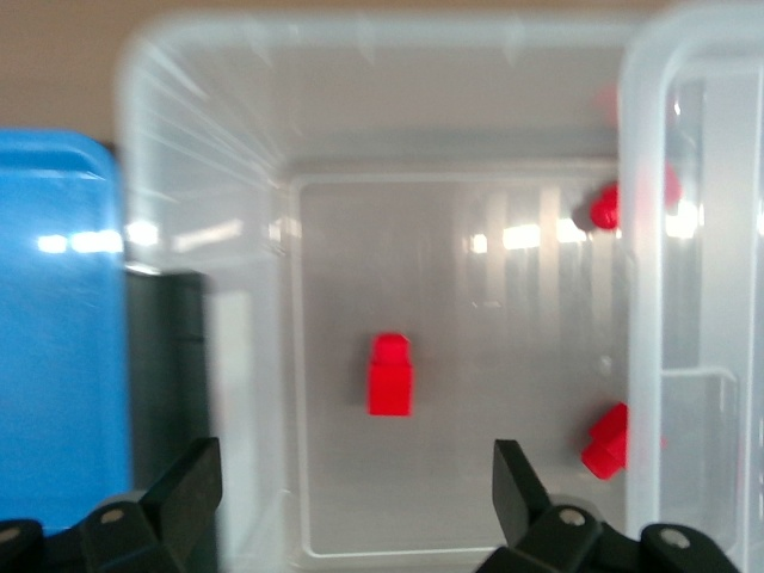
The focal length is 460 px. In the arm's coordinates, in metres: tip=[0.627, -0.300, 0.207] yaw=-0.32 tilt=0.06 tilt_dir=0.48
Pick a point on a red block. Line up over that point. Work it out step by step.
Red block: at (389, 374)
Spot straight below the gripper: (362, 358)
Offset right in the image ≈ 0.020 m
Offset up in the image ≈ -0.005 m
Image right, in the arm's axes = (cos(yaw), sin(yaw)) = (cos(-0.32), sin(-0.32)) = (0.949, -0.315)
Image up, in the arm's axes = (-sin(yaw), cos(yaw)) = (0.315, 0.949)
Move = offset right · image right + offset up · image up = 0.020 · (0.949, -0.315) + (-0.005) · (0.315, 0.949) = (0.017, -0.011) m
Target = tip + move = (0.627, -0.300) + (0.017, -0.011) = (0.644, -0.311) m
Distance to move = √(0.017² + (-0.011)²) = 0.02025 m
Lined up before moving (within 0.02 m)? 0.02025 ≥ 0.02, so no
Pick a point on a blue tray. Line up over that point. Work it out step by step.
Blue tray: at (53, 334)
Spot straight below the gripper: (362, 358)
Offset right in the image ≈ -0.241 m
Offset up in the image ≈ 0.024 m
Image right, in the arm's axes = (cos(yaw), sin(yaw)) = (cos(-0.32), sin(-0.32)) = (0.949, -0.315)
Image up, in the arm's axes = (-sin(yaw), cos(yaw)) = (0.315, 0.949)
Move = offset right · image right + offset up · image up = -0.241 · (0.949, -0.315) + 0.024 · (0.315, 0.949) = (-0.221, 0.099) m
Target = tip + move = (0.627, -0.300) + (-0.221, 0.099) = (0.406, -0.201) m
Distance to move = √((-0.221)² + 0.099²) = 0.242 m
Lined up before moving (within 0.02 m)? 0.242 ≥ 0.02, so no
